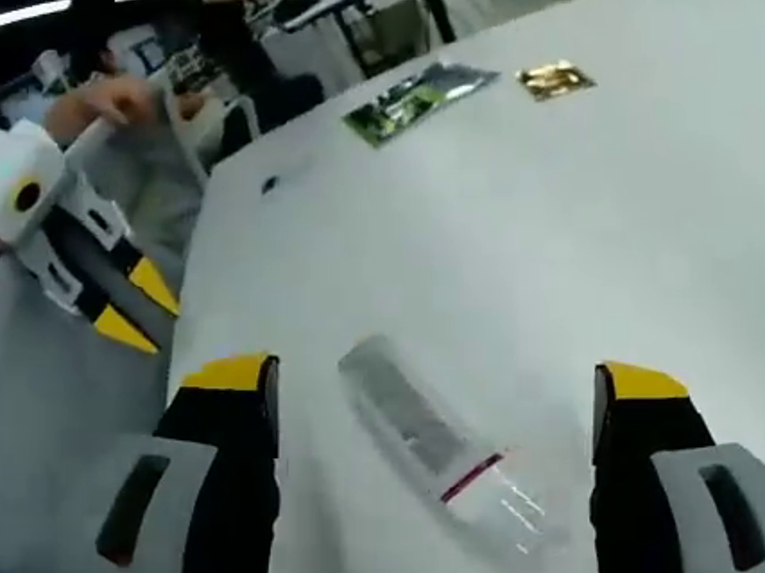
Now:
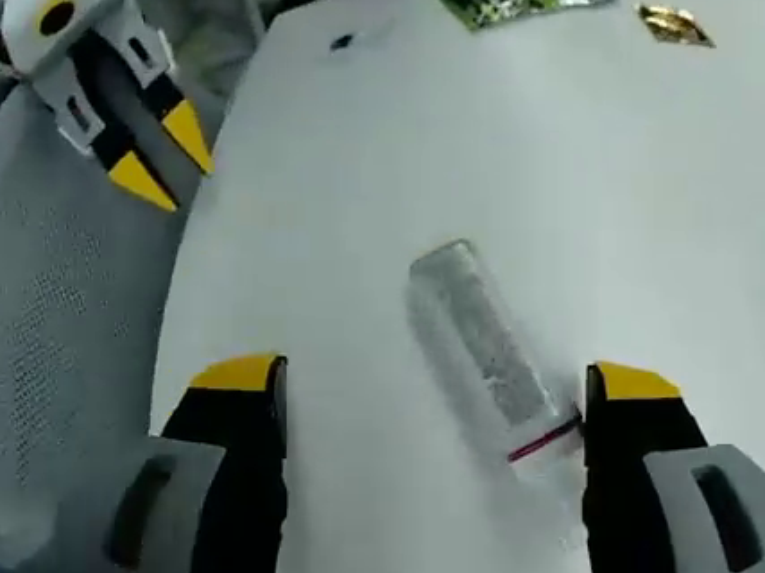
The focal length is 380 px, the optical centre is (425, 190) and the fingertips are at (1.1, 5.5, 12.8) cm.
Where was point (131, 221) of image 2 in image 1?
[120, 364]
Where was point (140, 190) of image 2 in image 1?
[123, 338]
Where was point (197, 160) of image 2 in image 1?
[167, 307]
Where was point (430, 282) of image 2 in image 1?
[356, 374]
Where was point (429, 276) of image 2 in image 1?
[354, 370]
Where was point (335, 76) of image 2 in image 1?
[269, 216]
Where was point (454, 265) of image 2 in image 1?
[373, 357]
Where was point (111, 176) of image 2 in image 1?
[97, 327]
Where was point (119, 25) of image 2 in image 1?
[77, 200]
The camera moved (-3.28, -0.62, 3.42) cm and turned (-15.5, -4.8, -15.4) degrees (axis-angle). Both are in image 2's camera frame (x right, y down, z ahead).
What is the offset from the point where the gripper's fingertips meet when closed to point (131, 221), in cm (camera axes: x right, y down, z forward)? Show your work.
Same point in image 1: (120, 364)
Lens distortion: too large to triangulate
Estimated depth ≈ 20.9 cm
Right of the camera ≈ -20.8 cm
Down from the camera ≈ 2.2 cm
Offset = (right, down, depth) − fingertips = (-20.8, 2.2, 20.9) − (1.1, 5.5, 12.8) = (-21.9, -3.3, 8.1) cm
Between the fingers? no
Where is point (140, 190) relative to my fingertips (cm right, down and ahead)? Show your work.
Same point in image 1: (123, 338)
Lens distortion: too large to triangulate
Estimated depth ≈ 17.3 cm
Right of the camera ≈ -16.4 cm
Down from the camera ≈ 0.0 cm
Offset = (right, down, depth) − fingertips = (-16.4, 0.0, 17.3) − (1.1, 5.5, 12.8) = (-17.5, -5.5, 4.5) cm
Between the fingers? no
